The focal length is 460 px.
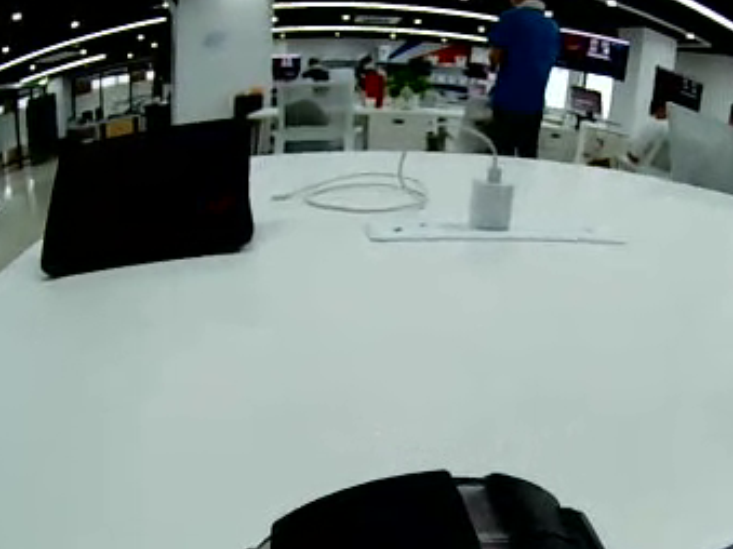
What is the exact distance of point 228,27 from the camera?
5167mm

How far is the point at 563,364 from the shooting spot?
24.9cm

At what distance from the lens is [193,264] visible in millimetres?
398

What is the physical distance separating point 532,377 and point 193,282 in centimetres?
27.2

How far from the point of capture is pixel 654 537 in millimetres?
133

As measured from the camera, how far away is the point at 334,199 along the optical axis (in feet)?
1.968

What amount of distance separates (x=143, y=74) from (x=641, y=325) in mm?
6658

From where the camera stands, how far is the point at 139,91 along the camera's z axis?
5.382 m

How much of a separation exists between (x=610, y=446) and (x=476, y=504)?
0.514 feet

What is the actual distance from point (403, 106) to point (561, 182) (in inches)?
114.14

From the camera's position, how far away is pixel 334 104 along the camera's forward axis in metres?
2.898

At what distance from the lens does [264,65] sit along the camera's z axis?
17.883 ft

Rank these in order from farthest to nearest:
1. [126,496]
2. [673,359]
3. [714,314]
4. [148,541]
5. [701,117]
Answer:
[701,117] → [714,314] → [673,359] → [126,496] → [148,541]

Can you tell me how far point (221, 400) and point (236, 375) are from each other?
0.023 m

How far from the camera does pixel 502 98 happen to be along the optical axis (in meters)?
2.781

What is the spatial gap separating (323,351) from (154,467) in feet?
0.393

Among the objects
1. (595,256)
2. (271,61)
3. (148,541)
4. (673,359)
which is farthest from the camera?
(271,61)

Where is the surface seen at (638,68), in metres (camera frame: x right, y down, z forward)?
(3.559, -3.070, 5.146)

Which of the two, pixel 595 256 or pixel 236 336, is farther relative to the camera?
pixel 595 256

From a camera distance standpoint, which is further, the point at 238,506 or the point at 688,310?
the point at 688,310

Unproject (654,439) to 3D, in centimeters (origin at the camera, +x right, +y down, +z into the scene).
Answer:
(14.2, 8.0, 18.5)

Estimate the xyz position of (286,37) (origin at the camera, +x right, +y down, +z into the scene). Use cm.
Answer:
(-125.0, -337.9, 590.6)

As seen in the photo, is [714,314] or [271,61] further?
[271,61]
